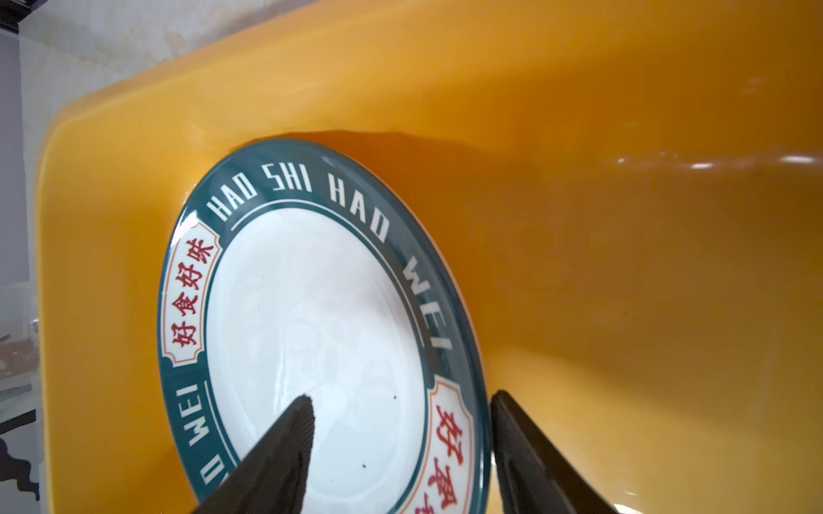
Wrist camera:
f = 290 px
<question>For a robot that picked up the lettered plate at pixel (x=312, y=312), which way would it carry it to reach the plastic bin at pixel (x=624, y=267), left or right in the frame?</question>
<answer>right</answer>
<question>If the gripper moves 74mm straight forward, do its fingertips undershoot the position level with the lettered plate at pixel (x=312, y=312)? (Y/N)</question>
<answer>N.</answer>
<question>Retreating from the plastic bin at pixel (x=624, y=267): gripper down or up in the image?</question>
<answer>down</answer>
